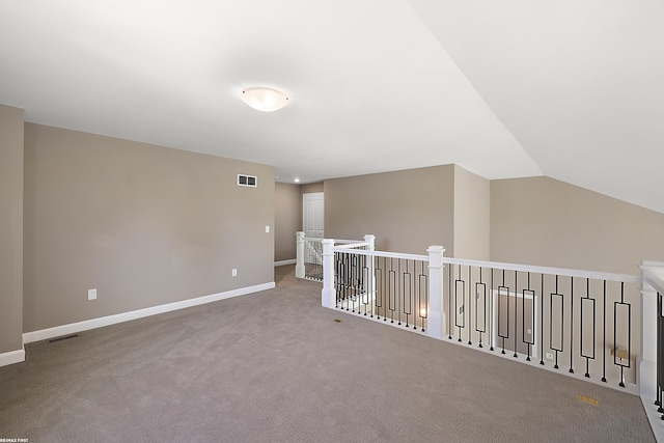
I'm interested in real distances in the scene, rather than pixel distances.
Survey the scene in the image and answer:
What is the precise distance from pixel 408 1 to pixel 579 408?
3.01 m

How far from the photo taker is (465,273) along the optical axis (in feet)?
19.8

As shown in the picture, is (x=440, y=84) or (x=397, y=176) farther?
(x=397, y=176)

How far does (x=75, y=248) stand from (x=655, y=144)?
6.10m

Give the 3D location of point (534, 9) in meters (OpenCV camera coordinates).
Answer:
(0.96, -1.00, 1.29)

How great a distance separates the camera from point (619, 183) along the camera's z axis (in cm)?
395

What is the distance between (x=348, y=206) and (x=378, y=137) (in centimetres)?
329

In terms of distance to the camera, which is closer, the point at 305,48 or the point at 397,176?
the point at 305,48

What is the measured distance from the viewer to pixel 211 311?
4.27 meters

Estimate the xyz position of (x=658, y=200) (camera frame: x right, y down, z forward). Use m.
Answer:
(4.77, -0.30, 4.01)

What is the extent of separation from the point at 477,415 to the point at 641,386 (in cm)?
141

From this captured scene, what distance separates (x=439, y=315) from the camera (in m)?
3.33

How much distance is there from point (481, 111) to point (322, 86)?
173 cm

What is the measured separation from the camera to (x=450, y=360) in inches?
110

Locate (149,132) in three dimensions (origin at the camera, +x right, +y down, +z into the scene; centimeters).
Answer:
(-241, -118, 363)

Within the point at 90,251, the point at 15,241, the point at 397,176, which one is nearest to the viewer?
the point at 15,241

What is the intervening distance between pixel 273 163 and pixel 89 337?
3.85 m

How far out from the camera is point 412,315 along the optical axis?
6.01 m

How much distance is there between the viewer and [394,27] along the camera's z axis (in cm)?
165

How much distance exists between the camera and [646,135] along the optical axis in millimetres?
2104

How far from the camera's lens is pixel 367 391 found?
229 centimetres

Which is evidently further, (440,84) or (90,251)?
(90,251)

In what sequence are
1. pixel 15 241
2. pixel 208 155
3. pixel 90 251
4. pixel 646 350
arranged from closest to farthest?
pixel 646 350
pixel 15 241
pixel 90 251
pixel 208 155
